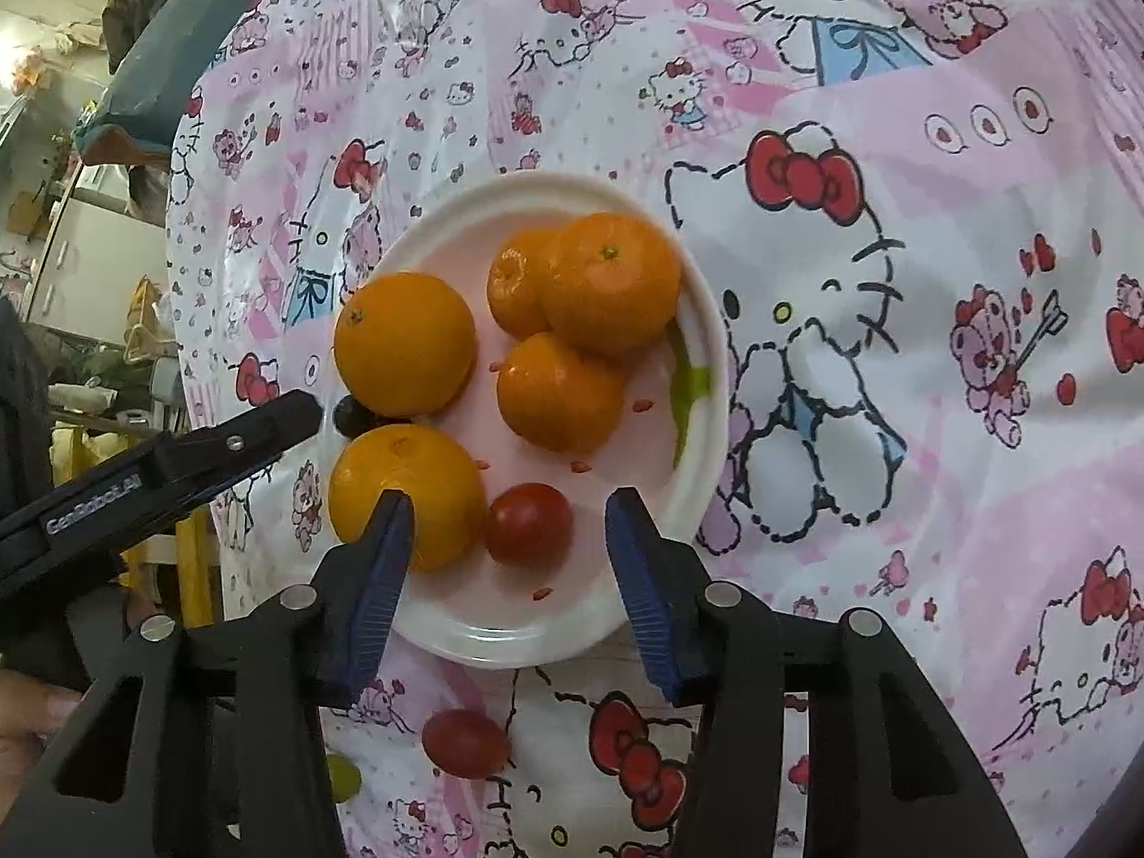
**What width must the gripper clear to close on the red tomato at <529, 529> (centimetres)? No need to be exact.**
Around 3 centimetres, I'd say.

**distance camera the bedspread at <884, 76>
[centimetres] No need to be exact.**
Depth: 12 centimetres.

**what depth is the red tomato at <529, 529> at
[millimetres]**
Its depth is about 166 millimetres.

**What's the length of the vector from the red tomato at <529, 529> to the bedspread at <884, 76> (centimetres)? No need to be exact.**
I get 21 centimetres.

